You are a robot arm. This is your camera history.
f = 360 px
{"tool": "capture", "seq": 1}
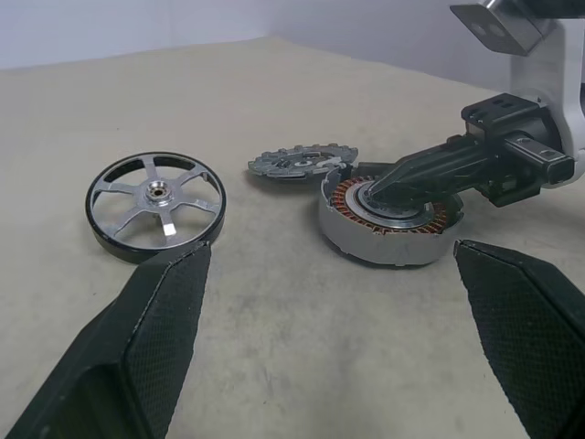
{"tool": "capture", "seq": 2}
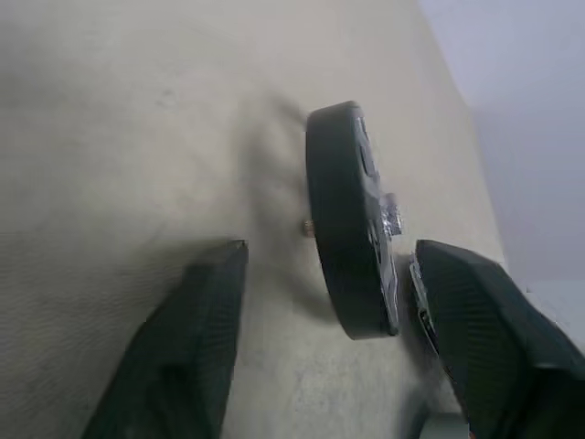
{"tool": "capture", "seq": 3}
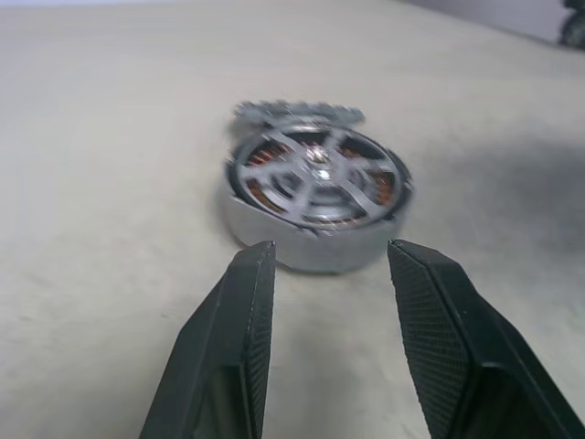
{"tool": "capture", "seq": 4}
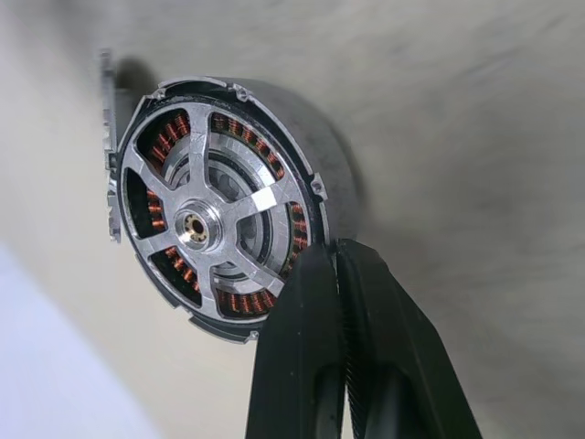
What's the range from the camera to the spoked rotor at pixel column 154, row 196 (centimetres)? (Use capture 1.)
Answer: 22.0 cm
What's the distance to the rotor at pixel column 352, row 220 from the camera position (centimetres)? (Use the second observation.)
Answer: 9.2 cm
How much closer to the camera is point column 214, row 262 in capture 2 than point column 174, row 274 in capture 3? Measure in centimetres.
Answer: 6.3 cm
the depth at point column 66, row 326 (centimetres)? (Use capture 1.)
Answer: 17.2 cm
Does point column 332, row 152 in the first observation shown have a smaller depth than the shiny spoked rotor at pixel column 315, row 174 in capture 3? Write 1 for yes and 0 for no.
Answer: 0
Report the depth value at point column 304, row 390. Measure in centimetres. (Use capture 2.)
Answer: 11.1 cm
